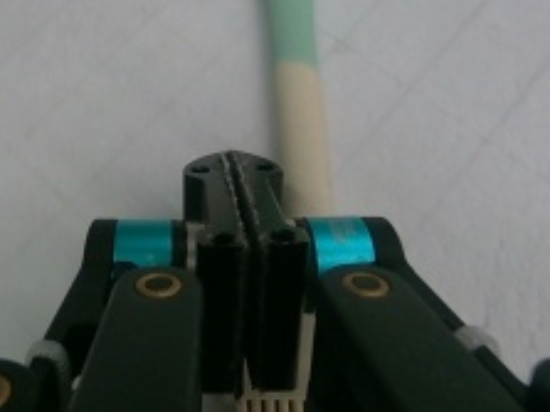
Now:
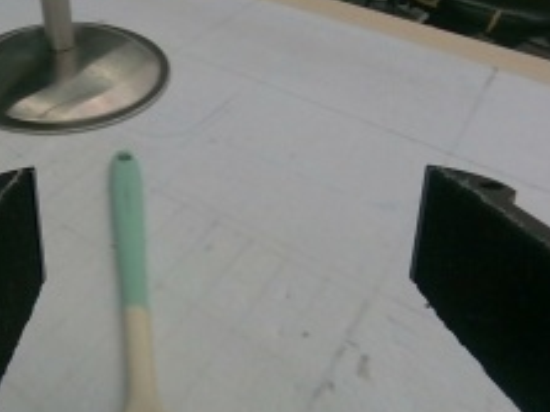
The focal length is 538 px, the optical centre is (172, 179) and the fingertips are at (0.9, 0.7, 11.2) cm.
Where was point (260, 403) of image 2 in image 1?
[540, 280]
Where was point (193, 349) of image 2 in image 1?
[409, 167]
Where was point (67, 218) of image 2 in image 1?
out of view
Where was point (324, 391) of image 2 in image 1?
out of view
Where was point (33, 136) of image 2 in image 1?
out of view
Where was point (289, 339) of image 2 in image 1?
out of view
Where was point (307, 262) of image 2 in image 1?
out of view
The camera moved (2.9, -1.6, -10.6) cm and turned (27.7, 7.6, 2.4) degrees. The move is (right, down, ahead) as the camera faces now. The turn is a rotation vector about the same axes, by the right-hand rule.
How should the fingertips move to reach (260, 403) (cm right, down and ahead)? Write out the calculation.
Same point in image 1: (540, 280)
Lens distortion: small
Without the rotation = (540, 280) rotated by (-27.7, -7.6, -2.4) degrees = (521, 560)
Parallax in x = 521 - 260 = 261 px
Pixels from centre = 521 - 172 = 349 px
Depth = (focal length * move right - pixels from centre * move ahead) / parallax = (538 * 2.9 - 349 * (-10.6)) / 261 = (1560.2 - (-3699.4)) / 261 = 5259.6 / 261 = 20.2 cm
Right of the camera = (x - centre x) * depth / focal length = (260 - 172) * 20.2 / 538 = 3.3 cm
Down from the camera = (y - centre y) * depth / focal length = (403 - 179) * 20.2 / 538 = 8.4 cm
From the fingertips = (right, down, depth) - fingertips = (3.3, 8.4, 20.2) - (0.9, 0.7, 11.2) = (2.4, 7.7, 9.0) cm
If I closed now, would that point be between the fingertips? no
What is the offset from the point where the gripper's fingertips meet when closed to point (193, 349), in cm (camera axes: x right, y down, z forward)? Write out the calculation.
Same point in image 1: (409, 167)
Lens distortion: small
Without the rotation = (409, 167) rotated by (-27.7, -7.6, -2.4) degrees = (352, 430)
Parallax in x = 352 - 193 = 159 px
Pixels from centre = 352 - 172 = 180 px
Depth = (focal length * move right - pixels from centre * move ahead) / parallax = (538 * 2.9 - 180 * (-10.6)) / 159 = (1560.2 - (-1908)) / 159 = 3468.2 / 159 = 21.8 cm
Right of the camera = (x - centre x) * depth / focal length = (193 - 172) * 21.8 / 538 = 0.9 cm
Down from the camera = (y - centre y) * depth / focal length = (349 - 179) * 21.8 / 538 = 6.9 cm
From the fingertips = (right, down, depth) - fingertips = (0.9, 6.9, 21.8) - (0.9, 0.7, 11.2) = (0.0, 6.2, 10.6) cm
If I closed now, would that point be between the fingertips? no
